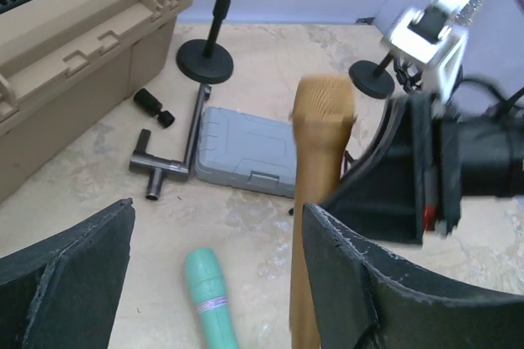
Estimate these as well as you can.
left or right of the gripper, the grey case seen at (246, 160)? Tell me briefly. Hmm, right.
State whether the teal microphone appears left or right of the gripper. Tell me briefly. Easy: left.
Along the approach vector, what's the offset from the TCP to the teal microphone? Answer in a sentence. That'd be 9.3 cm.
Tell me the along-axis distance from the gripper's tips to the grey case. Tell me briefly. Around 25.8 cm forward.
